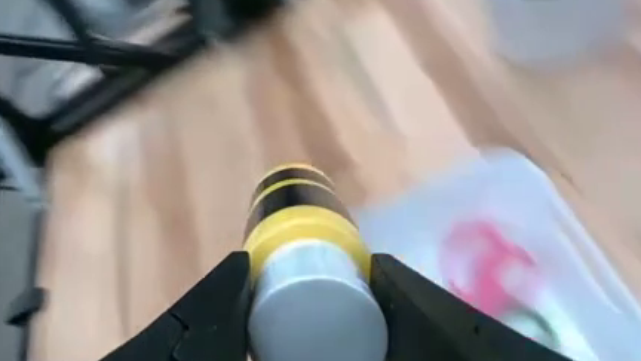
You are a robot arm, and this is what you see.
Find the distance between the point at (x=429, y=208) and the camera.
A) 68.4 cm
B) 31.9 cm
B
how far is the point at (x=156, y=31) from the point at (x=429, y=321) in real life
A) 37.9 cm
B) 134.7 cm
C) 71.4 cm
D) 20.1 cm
C
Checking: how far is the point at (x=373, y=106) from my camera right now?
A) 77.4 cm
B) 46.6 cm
B
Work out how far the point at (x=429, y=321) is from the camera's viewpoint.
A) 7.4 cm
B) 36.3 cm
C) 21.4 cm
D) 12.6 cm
A
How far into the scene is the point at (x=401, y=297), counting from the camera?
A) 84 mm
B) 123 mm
A
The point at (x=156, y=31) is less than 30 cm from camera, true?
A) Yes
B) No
B
